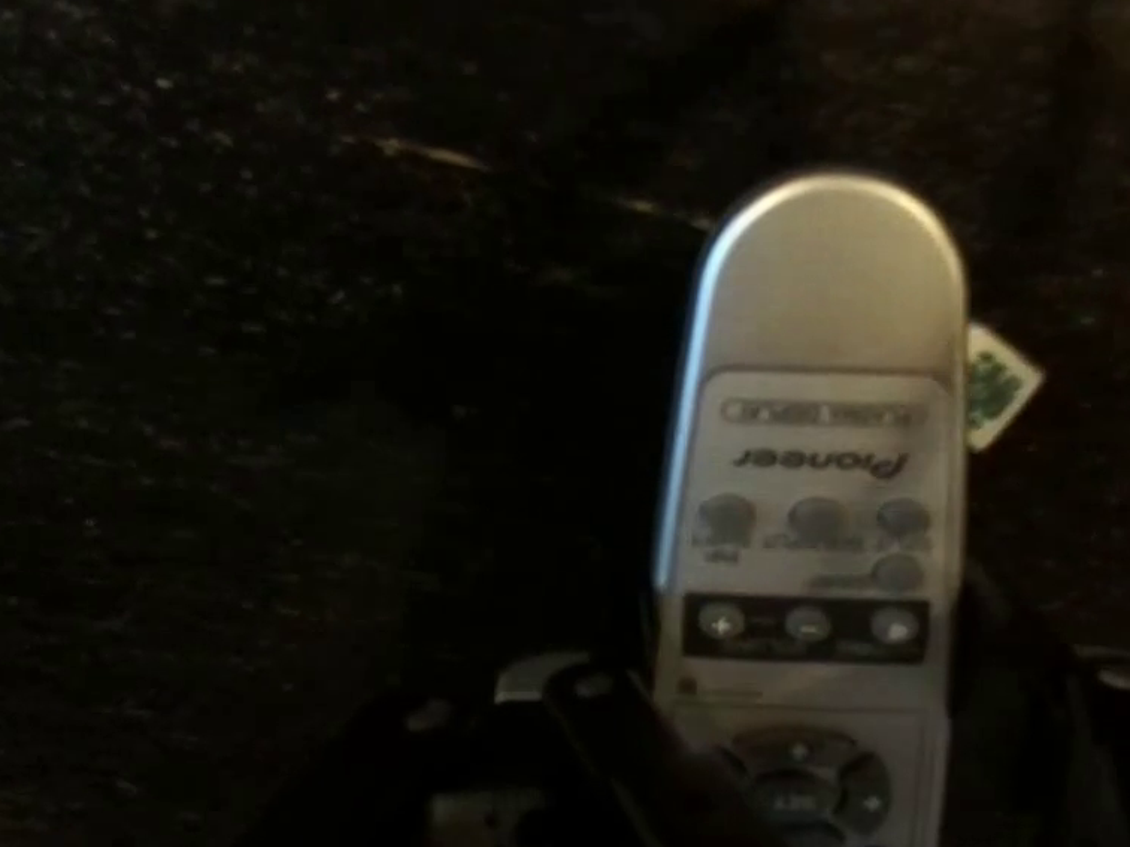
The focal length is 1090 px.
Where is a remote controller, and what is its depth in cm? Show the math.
Position in the image: (811, 516)
Edges: (660, 509), (962, 534)
Span in pixels = √((962 − 660)² + (534 − 509)²) = 303 px
Physical span ≈ 4.2 cm
Distance from the camera = focal length × physical span / span in pixels = 1090 × 4.2 / 303 = 15.1 cm
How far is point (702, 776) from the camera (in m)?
0.100
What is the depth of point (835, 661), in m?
0.158
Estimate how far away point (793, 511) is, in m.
0.152
